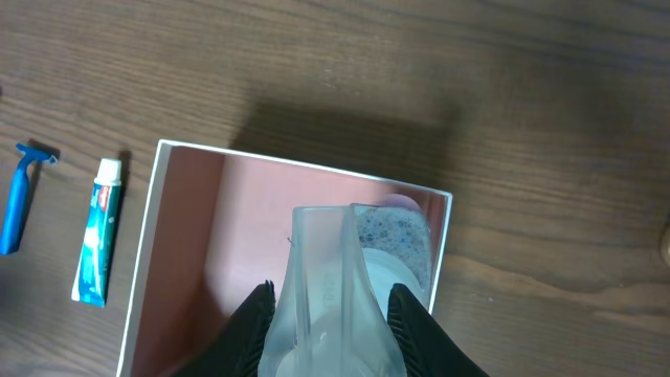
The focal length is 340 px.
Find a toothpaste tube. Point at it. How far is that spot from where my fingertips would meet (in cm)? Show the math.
Where the fingertips would meet: pixel (331, 311), depth ≈ 9.5 cm
Toothpaste tube: pixel (89, 288), depth ≈ 32.5 cm
Ahead = object depth - fingertip depth = 32.5 - 9.5 = 23.0 cm
Right of the fingertips ≈ -23.4 cm
Down from the fingertips ≈ 6.3 cm
Straight-line distance = sqrt(ahead^2 + right^2 + down^2) = sqrt(23.0^2 + (-23.4)^2 + 6.3^2) = 33.4 cm
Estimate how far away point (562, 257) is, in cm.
26.5
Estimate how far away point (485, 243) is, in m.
0.28
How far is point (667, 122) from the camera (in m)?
0.26
